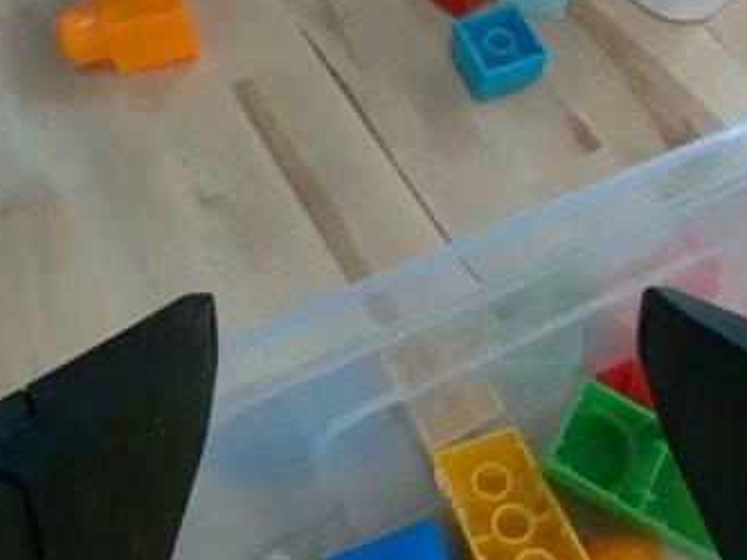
Would a hand coming straight in from the left edge of the frame pass the orange brick @ x=127, y=30's horizontal position before reaching the blue brick @ x=498, y=50's?
Answer:
yes
Which side of the blue brick @ x=498, y=50 would I tap, left or right as seen in the image, to move it farther from the orange brick @ x=127, y=30?
Answer:
left
